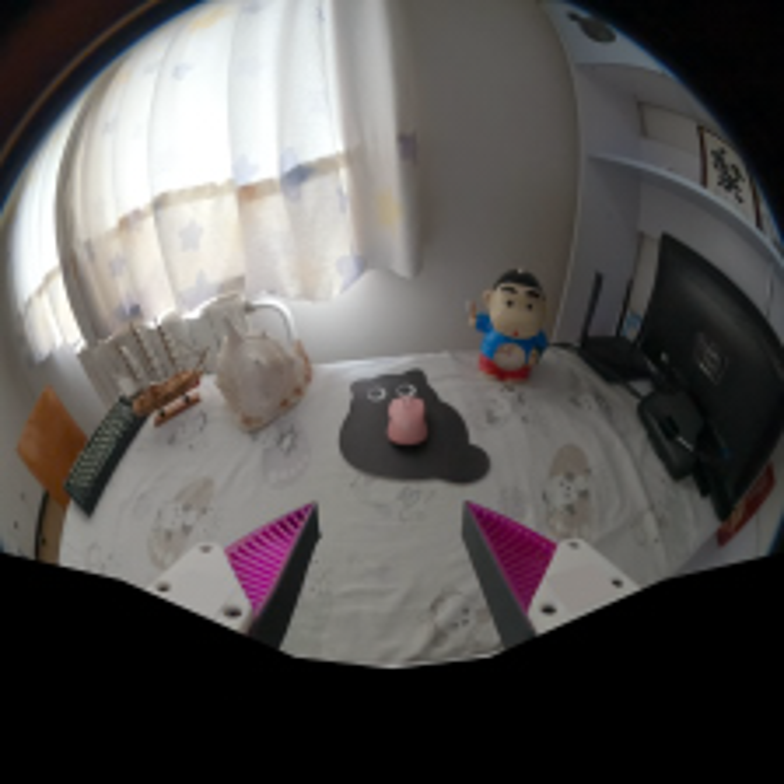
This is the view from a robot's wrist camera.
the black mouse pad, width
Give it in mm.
210 millimeters
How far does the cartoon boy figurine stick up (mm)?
213 millimeters
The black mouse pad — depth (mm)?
483 millimeters
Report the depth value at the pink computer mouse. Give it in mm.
498 millimeters
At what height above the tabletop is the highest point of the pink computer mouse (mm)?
32 millimeters
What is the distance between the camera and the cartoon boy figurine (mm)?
549 millimeters
